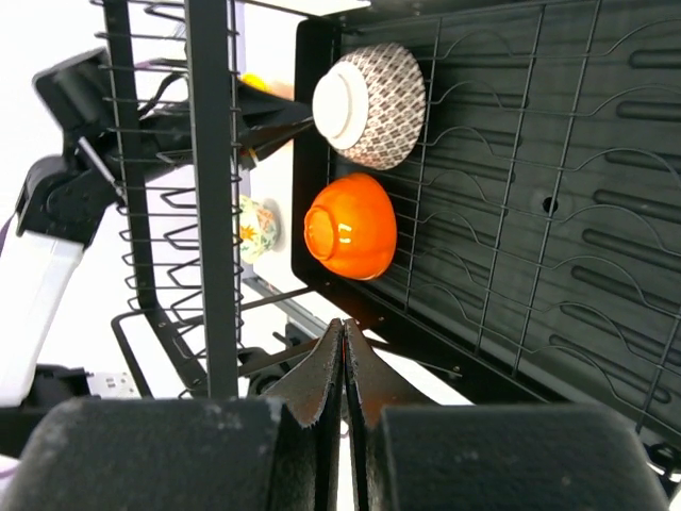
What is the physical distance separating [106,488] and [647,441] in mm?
363

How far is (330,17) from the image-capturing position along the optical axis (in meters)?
0.397

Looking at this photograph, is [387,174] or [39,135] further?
[39,135]

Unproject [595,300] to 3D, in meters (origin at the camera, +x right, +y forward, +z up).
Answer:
(0.186, 0.313, -0.029)

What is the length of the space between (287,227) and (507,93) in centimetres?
45.6

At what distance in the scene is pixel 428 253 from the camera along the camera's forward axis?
0.438 metres

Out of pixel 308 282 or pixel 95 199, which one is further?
pixel 308 282

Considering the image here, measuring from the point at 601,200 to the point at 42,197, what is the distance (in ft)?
1.490

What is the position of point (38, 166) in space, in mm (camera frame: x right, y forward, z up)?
(-282, 376, 87)

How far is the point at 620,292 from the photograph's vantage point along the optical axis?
0.298m

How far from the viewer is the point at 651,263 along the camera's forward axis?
10.96 inches

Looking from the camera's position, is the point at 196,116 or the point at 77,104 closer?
the point at 196,116

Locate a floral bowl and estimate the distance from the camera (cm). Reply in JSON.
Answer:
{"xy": [256, 226], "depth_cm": 73.1}

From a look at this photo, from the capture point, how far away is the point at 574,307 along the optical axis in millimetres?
327

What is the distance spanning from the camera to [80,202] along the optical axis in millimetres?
376

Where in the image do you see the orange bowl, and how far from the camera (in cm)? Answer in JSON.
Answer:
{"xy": [351, 226], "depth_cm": 41.4}

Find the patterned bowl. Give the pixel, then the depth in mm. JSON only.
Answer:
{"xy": [372, 89], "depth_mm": 361}

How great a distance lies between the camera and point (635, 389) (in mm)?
298

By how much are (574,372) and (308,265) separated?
0.307 m

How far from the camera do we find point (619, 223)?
11.45 inches
